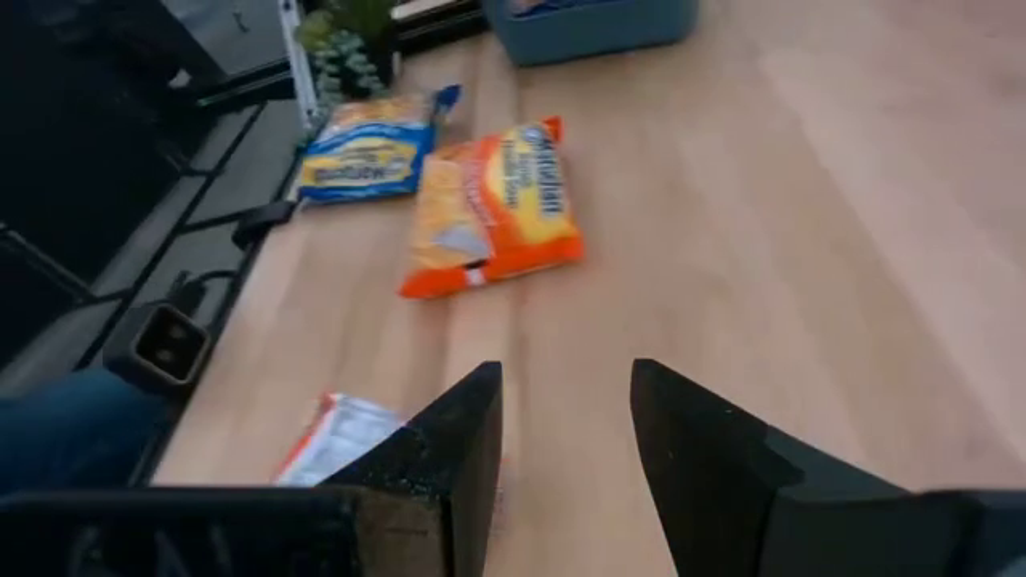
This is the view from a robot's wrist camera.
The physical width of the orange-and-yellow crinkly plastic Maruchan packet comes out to 0.100 meters.
